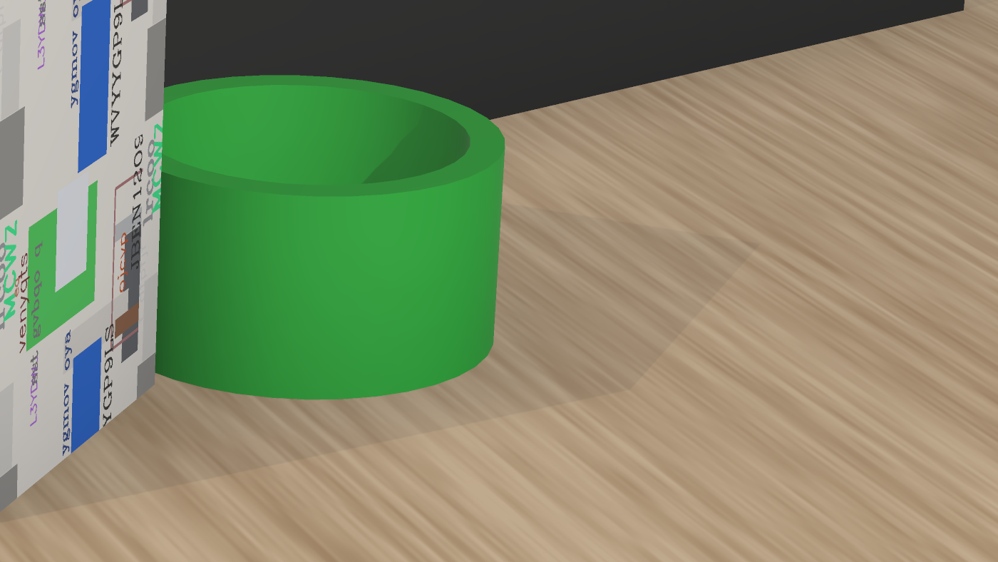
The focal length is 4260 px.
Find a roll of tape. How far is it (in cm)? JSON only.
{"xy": [324, 249], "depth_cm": 94.4}
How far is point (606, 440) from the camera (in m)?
0.942
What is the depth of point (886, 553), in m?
0.890
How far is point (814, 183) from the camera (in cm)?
112.6
